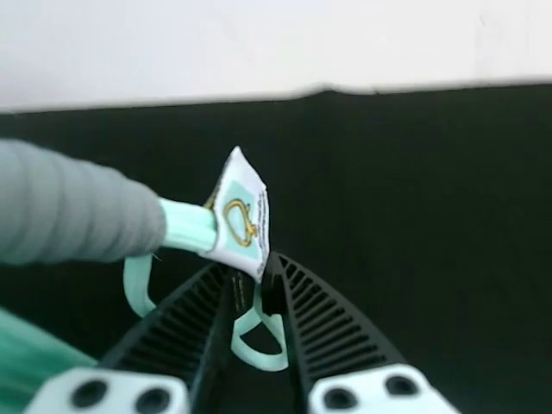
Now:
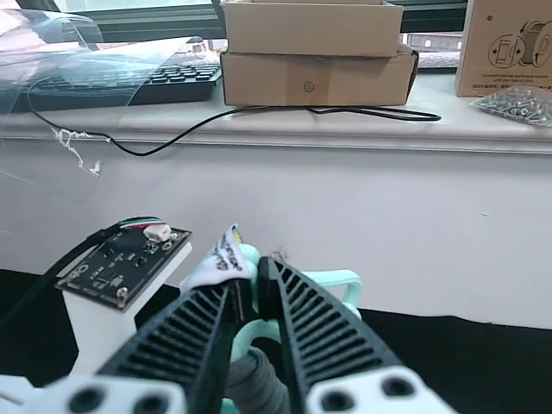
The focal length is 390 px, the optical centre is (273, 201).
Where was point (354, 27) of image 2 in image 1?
out of view
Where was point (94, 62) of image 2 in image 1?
out of view
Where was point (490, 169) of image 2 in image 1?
out of view
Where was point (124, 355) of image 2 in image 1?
on the gripper
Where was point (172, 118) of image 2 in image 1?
out of view
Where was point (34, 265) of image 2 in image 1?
out of view
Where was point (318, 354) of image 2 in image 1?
on the gripper
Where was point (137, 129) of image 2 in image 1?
out of view
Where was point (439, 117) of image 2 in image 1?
out of view
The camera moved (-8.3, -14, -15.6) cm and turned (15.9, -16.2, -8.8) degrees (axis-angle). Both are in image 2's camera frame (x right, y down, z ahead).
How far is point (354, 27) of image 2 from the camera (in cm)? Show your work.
Same point in image 1: out of view, so can't triangulate
Estimated depth ~ 30.1 cm
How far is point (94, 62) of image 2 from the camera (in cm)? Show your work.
Same point in image 1: out of view, so can't triangulate
Estimated depth ~ 44.1 cm
